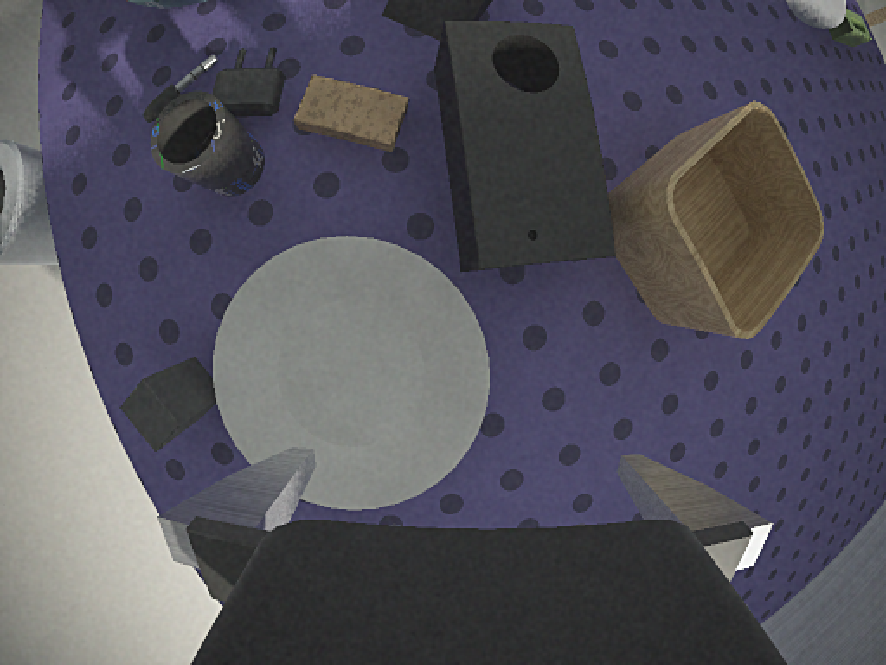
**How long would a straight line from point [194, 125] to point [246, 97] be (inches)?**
~1.4 inches.

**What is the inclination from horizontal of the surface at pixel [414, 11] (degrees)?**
~45 degrees.

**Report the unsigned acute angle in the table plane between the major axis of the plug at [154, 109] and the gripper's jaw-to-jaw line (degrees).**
~40 degrees.

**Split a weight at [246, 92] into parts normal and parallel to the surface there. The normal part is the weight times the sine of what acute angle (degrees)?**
~90 degrees.

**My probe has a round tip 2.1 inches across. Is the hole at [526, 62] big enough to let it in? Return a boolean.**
False

